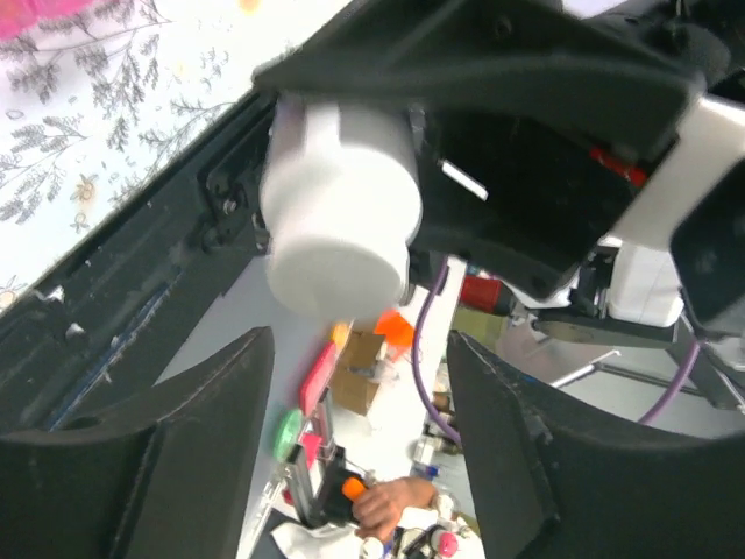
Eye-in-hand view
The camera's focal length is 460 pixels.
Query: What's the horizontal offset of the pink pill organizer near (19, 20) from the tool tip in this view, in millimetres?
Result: left by 122 mm
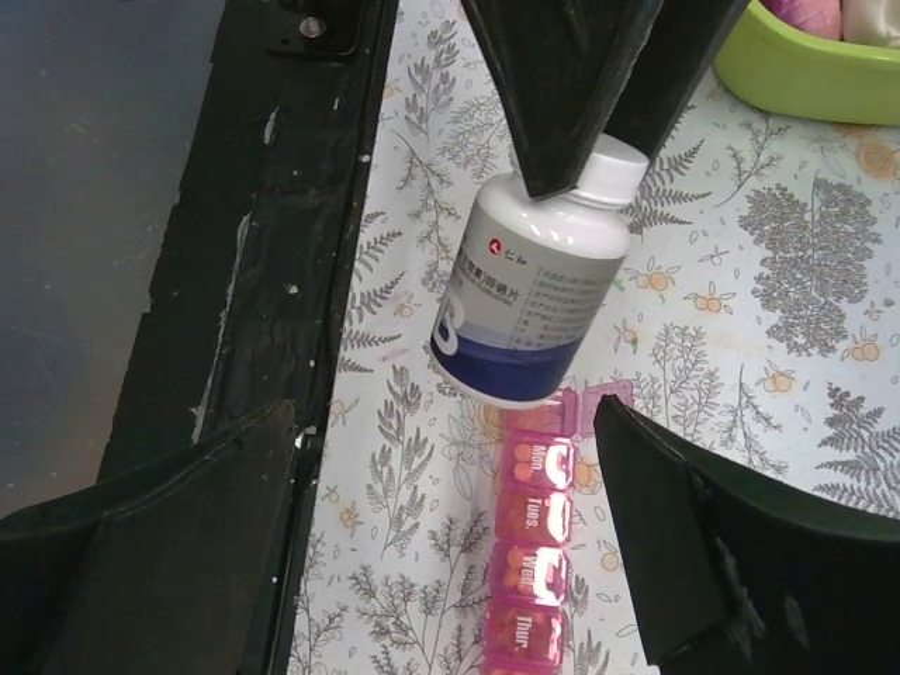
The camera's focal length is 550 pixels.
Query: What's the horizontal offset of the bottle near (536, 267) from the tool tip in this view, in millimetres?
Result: right by 25 mm
